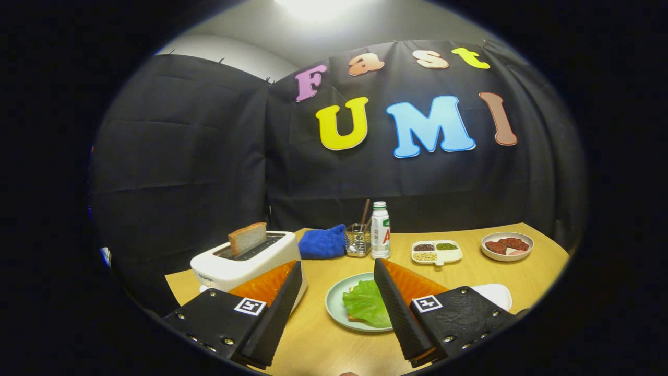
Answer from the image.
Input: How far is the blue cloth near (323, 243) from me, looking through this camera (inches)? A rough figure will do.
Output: 21 inches
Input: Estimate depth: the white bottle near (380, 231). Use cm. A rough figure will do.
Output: 47 centimetres
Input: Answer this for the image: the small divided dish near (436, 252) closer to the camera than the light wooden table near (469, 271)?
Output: no
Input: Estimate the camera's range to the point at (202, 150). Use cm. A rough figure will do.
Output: 68 centimetres
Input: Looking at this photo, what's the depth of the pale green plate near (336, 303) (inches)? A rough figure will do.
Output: 11 inches
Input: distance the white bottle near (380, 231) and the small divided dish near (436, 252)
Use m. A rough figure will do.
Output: 0.21 metres
